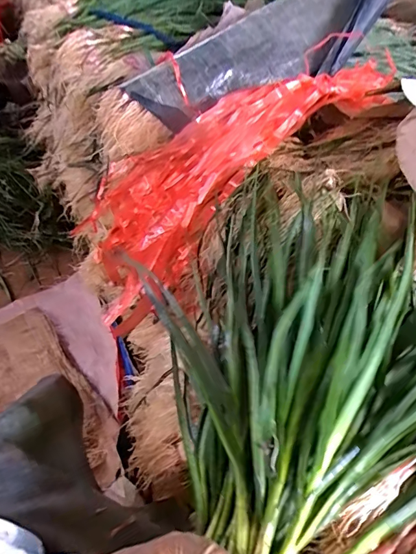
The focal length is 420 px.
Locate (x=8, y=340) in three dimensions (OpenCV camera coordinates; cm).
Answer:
(-45.3, 14.3, 94.8)

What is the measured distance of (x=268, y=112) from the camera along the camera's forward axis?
549mm

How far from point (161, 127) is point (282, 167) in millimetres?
287

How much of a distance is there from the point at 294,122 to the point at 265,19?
26.3cm

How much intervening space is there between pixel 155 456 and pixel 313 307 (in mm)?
217

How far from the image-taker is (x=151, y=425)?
1.386 feet

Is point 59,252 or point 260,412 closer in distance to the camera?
point 260,412

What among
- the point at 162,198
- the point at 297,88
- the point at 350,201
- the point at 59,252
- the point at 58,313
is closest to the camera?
the point at 350,201

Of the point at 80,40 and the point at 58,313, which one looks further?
the point at 58,313

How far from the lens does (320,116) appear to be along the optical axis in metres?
0.679

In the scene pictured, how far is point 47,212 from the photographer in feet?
4.115

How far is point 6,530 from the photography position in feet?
0.919

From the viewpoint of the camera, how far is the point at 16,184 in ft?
4.308

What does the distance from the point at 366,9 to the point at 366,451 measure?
0.684 m

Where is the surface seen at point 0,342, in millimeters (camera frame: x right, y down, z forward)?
(-471, 148, 947)

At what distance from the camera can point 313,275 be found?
374 millimetres

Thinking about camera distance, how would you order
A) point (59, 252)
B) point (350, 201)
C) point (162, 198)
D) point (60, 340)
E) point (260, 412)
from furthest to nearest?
point (59, 252) → point (60, 340) → point (162, 198) → point (350, 201) → point (260, 412)

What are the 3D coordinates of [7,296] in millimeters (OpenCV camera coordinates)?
(-534, 53, 1113)

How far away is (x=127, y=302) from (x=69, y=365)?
1.011 feet

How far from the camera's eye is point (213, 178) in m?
0.560

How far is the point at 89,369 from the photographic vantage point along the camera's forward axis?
0.865 m

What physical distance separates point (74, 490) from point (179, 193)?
411mm
